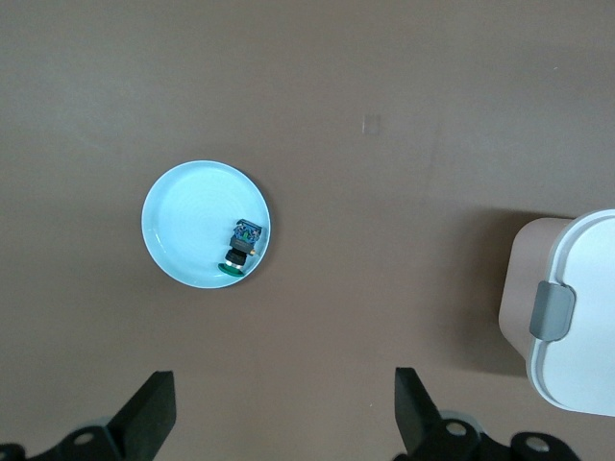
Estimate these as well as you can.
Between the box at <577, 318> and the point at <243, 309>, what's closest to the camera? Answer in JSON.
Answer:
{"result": "box at <577, 318>"}
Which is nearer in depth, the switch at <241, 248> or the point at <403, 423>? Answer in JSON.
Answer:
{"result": "point at <403, 423>"}
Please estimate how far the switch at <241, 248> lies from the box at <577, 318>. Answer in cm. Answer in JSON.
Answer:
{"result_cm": 41.3}
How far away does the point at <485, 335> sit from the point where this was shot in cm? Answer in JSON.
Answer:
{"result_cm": 56.5}
